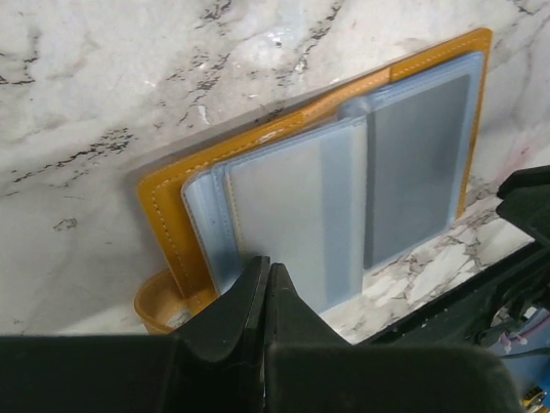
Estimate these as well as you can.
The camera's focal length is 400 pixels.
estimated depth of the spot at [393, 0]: 14 centimeters.
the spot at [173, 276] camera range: 14 centimeters.
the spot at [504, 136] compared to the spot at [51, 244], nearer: The spot at [51, 244].
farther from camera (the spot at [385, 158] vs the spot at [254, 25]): The spot at [385, 158].
